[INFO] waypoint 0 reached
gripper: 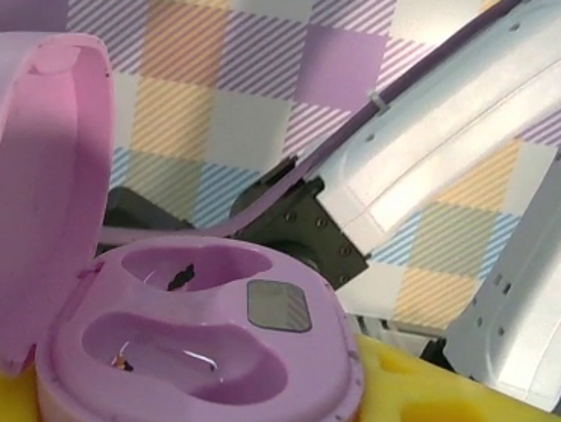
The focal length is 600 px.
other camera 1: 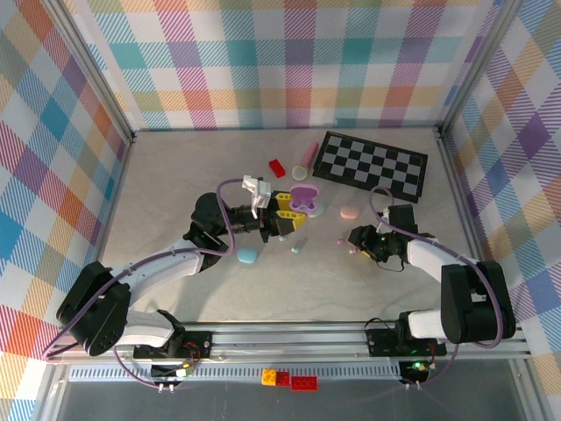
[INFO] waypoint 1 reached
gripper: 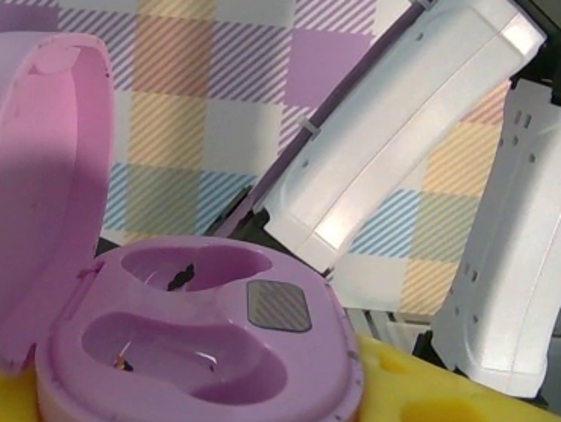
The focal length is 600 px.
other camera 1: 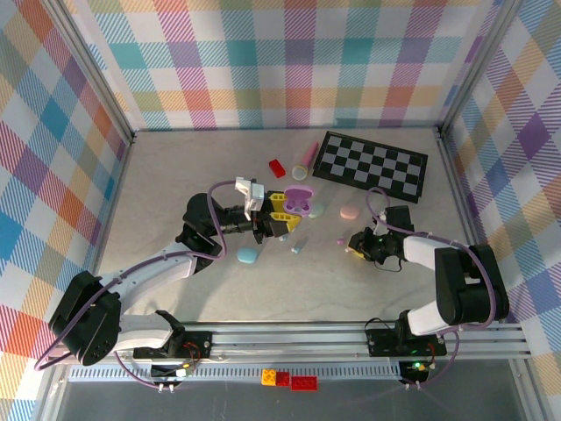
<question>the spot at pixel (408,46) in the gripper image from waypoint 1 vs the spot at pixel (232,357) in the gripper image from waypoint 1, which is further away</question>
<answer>spot at pixel (408,46) in the gripper image from waypoint 1</answer>
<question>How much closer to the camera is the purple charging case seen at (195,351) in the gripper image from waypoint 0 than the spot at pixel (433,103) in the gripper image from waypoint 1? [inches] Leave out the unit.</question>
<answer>10.3</answer>
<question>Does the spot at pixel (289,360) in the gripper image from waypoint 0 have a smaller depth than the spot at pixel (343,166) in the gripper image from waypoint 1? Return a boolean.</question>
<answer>True</answer>
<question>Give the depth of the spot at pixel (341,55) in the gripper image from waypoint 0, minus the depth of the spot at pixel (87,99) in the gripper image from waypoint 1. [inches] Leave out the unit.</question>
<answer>22.4</answer>
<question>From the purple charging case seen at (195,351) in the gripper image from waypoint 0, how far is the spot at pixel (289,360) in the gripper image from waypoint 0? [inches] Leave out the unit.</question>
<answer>0.5</answer>
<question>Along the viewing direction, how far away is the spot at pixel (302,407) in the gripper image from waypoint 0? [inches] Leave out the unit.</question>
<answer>2.5</answer>
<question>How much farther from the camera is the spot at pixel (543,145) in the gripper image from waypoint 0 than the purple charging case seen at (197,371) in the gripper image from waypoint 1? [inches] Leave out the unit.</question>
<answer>25.5</answer>
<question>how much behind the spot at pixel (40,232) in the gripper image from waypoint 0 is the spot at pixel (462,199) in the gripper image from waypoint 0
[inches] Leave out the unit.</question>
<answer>25.5</answer>
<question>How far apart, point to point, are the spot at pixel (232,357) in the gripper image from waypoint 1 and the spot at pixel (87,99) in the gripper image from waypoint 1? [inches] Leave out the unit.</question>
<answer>1.9</answer>
